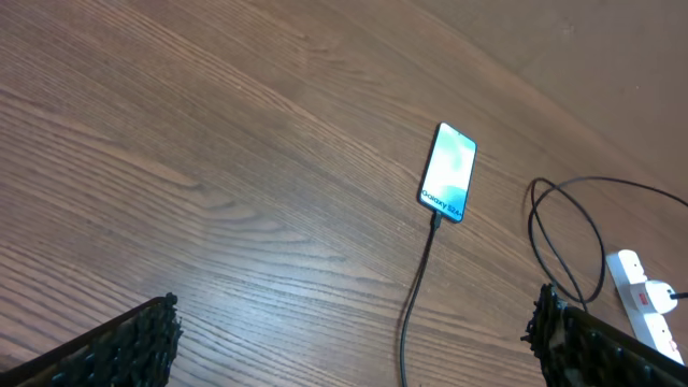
The side offset from the fingertips to the phone at (443, 194) works out to 141 mm to the right.
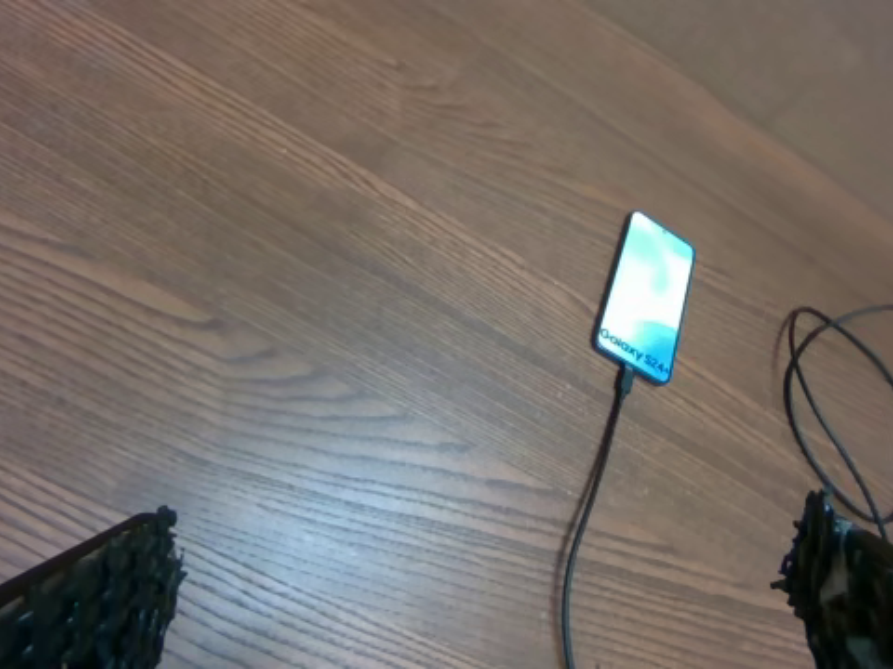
The side offset from the fingertips to the phone at (637, 333) works out to 141 mm to the right.
